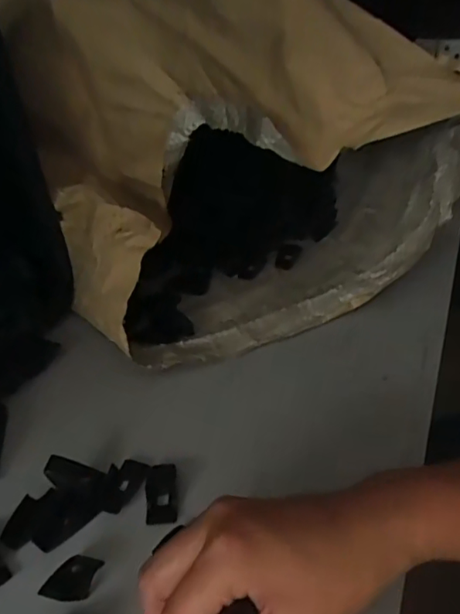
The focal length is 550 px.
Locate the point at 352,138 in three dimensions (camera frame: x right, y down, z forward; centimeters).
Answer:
(10.0, -13.7, 45.4)

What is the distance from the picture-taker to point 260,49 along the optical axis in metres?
0.470

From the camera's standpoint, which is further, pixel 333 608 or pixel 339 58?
pixel 339 58

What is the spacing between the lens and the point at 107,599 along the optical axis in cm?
29.1

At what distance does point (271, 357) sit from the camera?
438 millimetres

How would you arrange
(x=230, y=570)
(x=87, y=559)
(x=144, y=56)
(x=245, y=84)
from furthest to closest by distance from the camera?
(x=245, y=84) → (x=144, y=56) → (x=87, y=559) → (x=230, y=570)

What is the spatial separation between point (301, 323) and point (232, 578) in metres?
0.270

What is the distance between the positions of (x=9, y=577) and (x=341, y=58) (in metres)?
0.459

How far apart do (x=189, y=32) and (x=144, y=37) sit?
46 mm

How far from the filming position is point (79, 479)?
13.44 inches

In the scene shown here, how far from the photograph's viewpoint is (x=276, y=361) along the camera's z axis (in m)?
0.436

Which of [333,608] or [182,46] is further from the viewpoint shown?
[182,46]

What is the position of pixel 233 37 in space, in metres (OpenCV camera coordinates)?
(0.003, -0.222, 0.461)

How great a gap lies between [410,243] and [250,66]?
20.3cm

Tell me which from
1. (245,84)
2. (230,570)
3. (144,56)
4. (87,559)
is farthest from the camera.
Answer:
(245,84)

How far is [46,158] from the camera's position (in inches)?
19.91

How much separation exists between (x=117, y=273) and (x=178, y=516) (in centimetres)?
18.2

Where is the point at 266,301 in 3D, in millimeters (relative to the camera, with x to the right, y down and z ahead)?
(33, -5, 497)

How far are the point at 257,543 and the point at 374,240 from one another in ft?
1.198

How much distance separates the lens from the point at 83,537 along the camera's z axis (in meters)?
0.319

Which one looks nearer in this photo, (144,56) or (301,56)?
(144,56)

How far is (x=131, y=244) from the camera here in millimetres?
417

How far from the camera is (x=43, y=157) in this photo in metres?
0.506
